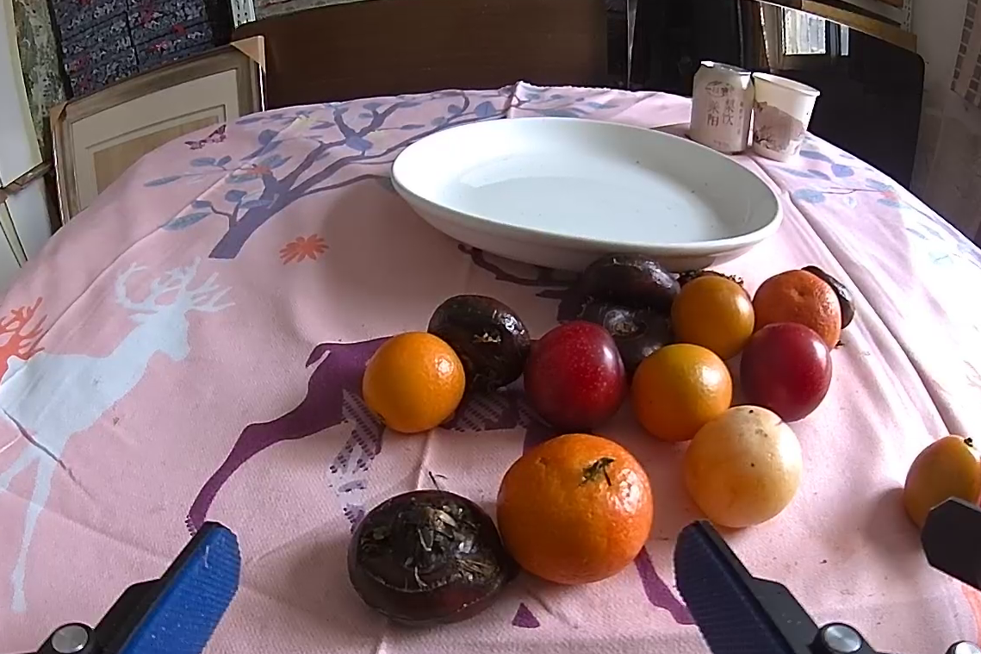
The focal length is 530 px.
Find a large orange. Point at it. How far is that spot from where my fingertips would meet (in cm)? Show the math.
Where the fingertips would meet: at (455, 518), depth ~ 13.1 cm
Large orange: at (575, 507), depth ~ 13.5 cm
Forward = object depth - fingertip depth = 13.5 - 13.1 = 0.4 cm
Right of the fingertips ~ 3.2 cm
Down from the fingertips ~ -0.1 cm
Distance = sqrt(forward**2 + right**2 + down**2) = sqrt(0.4**2 + 3.2**2 + (-0.1)**2) = 3.2 cm
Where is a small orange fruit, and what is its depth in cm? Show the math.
Pixel: (412, 378)
Opposite edges: (379, 417), (449, 346)
Span in pixels = sqrt((449 - 379)**2 + (417 - 346)**2) = 100 px
Actual span ~ 3.6 cm
Depth = focal length * actual span / span in pixels = 530 * 3.6 / 100 = 19.1 cm
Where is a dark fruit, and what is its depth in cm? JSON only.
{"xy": [427, 557], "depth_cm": 13.5}
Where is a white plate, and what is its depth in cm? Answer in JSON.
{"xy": [551, 192], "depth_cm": 35.3}
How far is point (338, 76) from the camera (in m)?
1.091
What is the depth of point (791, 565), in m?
0.144
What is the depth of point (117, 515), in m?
0.175
